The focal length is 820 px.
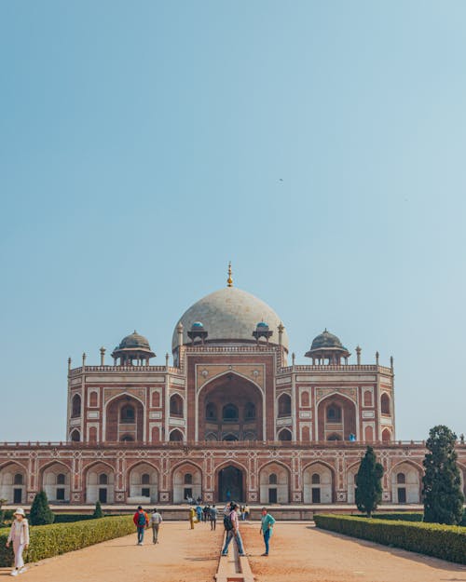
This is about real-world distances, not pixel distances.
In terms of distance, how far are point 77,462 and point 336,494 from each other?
14738mm

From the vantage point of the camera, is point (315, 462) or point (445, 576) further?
point (315, 462)

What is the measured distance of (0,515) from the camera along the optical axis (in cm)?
3106

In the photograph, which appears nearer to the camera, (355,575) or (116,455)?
(355,575)

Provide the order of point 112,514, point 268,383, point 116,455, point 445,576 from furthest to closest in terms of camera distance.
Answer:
point 268,383
point 116,455
point 112,514
point 445,576

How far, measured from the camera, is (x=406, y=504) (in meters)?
46.0

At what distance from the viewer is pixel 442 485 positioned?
97.6 ft

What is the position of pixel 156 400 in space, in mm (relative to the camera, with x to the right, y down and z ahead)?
(-4951, 7082, 52688)

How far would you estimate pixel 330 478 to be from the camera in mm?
47219

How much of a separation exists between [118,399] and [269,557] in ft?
115

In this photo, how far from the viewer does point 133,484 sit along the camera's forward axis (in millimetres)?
46688

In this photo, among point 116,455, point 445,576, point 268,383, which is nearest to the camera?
point 445,576

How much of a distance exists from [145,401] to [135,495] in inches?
301

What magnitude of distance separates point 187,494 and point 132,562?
29250 millimetres

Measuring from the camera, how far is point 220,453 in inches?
1834

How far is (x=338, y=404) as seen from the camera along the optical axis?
53.6 metres

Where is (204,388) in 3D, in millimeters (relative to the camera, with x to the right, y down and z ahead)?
(-1896, 6526, 54562)

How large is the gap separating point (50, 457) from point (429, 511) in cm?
2453

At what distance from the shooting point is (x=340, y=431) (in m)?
53.0

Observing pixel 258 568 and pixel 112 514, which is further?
pixel 112 514

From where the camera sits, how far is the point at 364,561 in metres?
18.2

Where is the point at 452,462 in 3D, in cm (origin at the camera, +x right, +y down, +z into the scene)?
(830, 648, 3094)

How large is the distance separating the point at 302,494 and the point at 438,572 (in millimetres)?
31105
